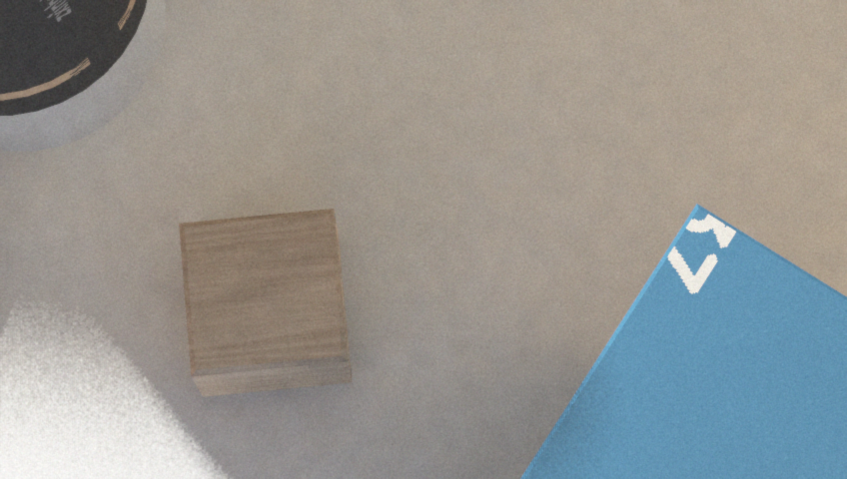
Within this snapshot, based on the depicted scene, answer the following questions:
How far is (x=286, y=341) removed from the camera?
0.682 m

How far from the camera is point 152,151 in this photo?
73.2 centimetres

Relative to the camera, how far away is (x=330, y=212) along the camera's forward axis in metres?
0.689

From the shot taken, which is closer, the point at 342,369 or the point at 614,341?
the point at 614,341

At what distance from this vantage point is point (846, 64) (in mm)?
736

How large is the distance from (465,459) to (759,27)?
14.2 centimetres

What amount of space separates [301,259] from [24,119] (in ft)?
0.266

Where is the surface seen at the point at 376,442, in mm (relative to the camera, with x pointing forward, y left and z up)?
(716, 13, -54)

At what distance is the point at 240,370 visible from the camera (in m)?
0.681

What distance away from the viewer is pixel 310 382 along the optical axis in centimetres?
71.1

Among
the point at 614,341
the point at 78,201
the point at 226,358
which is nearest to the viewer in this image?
the point at 614,341

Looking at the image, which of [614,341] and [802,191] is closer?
[614,341]

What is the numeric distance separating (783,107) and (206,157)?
156 millimetres

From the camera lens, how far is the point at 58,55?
2.156ft

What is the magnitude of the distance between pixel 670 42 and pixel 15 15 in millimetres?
201

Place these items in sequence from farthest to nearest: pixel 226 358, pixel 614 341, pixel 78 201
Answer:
pixel 78 201 → pixel 226 358 → pixel 614 341

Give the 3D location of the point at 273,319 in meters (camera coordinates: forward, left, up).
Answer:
(0.683, 0.038, -0.020)

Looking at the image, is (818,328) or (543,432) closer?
(818,328)

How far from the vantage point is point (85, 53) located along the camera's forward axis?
2.196ft

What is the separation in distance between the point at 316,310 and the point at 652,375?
17.9cm

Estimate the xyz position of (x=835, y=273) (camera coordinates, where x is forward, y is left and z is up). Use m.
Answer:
(0.725, -0.110, -0.009)

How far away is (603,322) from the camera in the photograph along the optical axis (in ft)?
2.371
